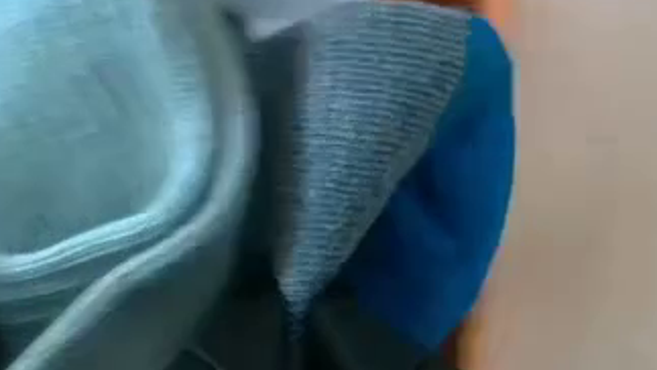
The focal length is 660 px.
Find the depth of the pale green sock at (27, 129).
roughly 100 mm
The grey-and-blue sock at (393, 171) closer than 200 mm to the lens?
yes
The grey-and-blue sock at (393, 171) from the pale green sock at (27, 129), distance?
roughly 58 mm
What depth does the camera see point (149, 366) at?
roughly 92 mm
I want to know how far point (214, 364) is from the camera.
roughly 70 mm
